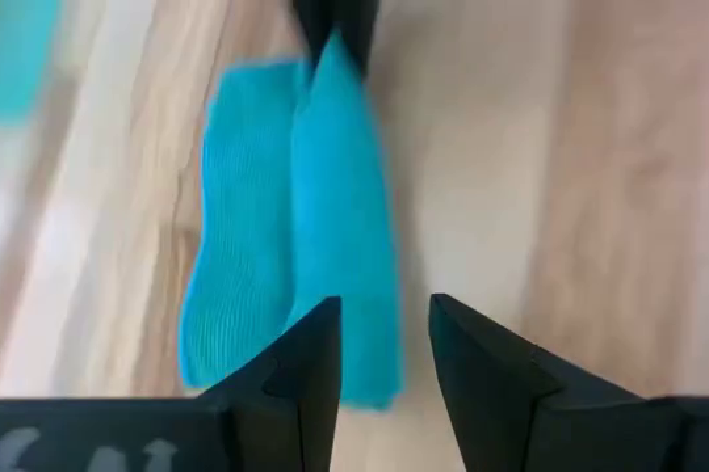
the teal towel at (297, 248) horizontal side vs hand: left
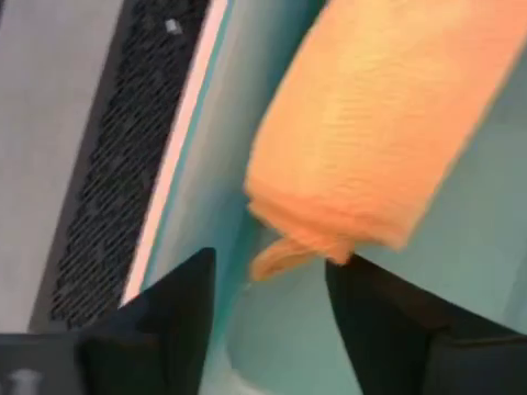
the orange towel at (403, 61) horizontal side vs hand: right
